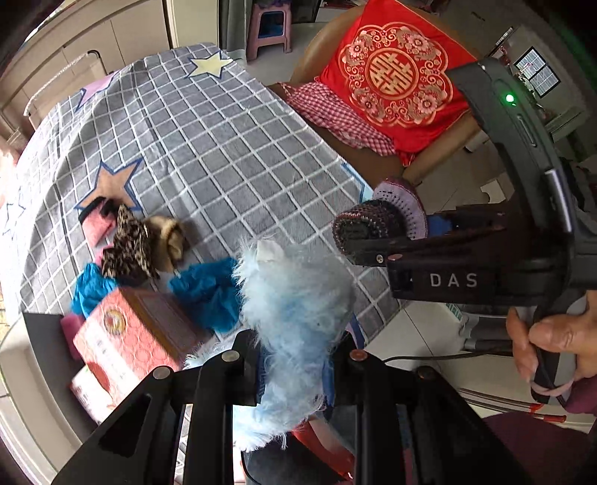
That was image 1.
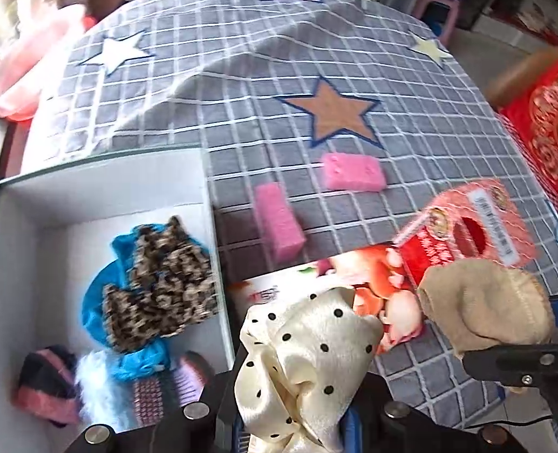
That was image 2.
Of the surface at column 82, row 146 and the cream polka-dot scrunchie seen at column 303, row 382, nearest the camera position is the cream polka-dot scrunchie seen at column 303, row 382.
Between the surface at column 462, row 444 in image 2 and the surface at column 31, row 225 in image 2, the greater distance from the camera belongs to the surface at column 31, row 225 in image 2.
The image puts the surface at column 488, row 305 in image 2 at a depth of 4.9 inches.
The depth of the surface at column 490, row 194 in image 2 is 8.6 inches.
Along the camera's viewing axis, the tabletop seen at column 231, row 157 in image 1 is 12.7 inches out.
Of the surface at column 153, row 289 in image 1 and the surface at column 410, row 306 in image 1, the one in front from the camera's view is the surface at column 153, row 289 in image 1.
